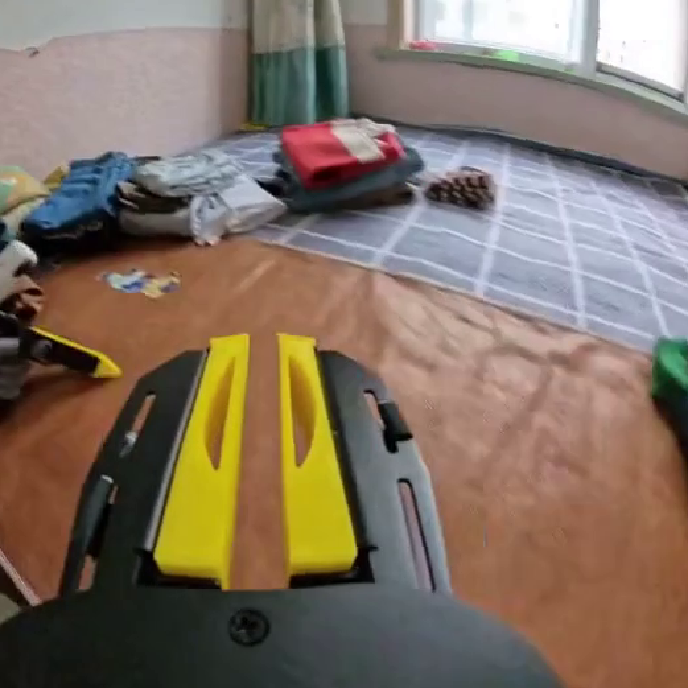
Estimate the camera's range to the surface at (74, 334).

around 584 millimetres

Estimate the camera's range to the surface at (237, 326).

around 614 millimetres

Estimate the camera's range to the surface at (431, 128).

around 2105 millimetres

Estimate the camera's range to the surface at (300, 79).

around 1903 millimetres

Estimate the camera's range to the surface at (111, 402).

around 481 millimetres

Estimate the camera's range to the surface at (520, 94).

around 1825 millimetres

